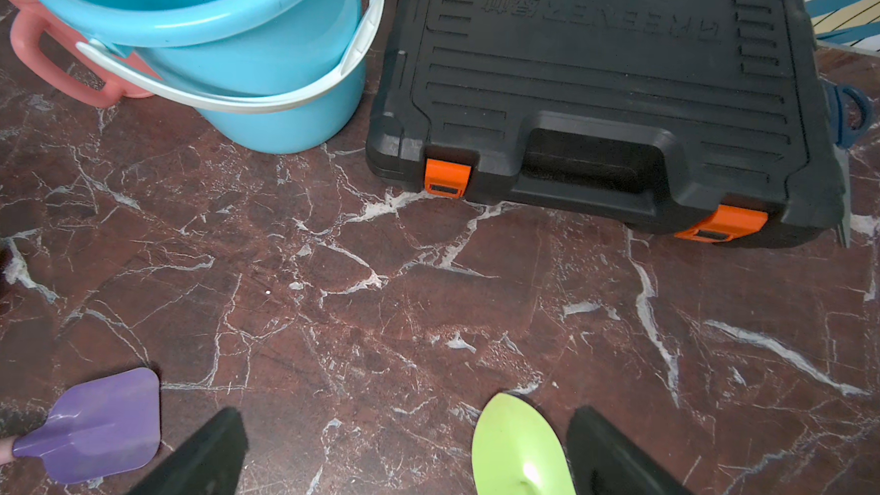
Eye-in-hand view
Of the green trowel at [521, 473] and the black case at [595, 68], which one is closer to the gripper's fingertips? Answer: the green trowel
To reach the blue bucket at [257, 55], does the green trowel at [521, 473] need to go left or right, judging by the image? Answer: left
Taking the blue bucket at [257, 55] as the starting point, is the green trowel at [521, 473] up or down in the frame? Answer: down
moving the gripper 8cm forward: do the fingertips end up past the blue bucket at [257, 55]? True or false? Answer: false
